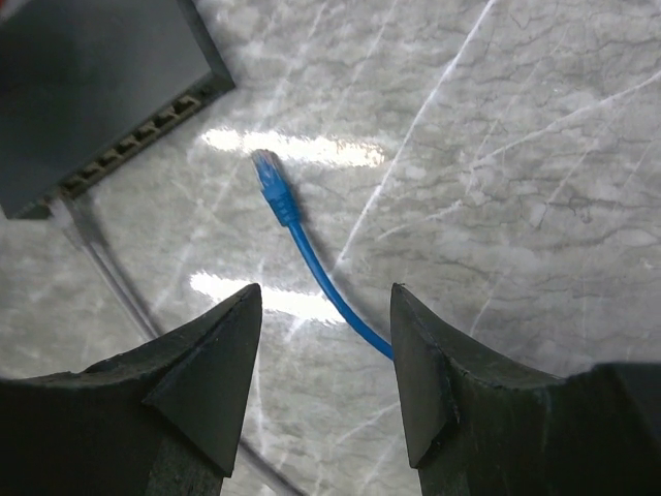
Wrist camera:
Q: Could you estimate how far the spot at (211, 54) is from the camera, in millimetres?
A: 214 millimetres.
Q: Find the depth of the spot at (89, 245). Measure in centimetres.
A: 24.8 centimetres.
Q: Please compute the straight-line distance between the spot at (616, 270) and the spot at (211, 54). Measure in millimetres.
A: 227 millimetres.
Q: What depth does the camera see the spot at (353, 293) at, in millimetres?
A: 216 millimetres.
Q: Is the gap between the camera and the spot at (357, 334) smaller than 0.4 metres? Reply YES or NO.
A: YES.
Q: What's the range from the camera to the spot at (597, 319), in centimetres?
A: 18.8 centimetres.
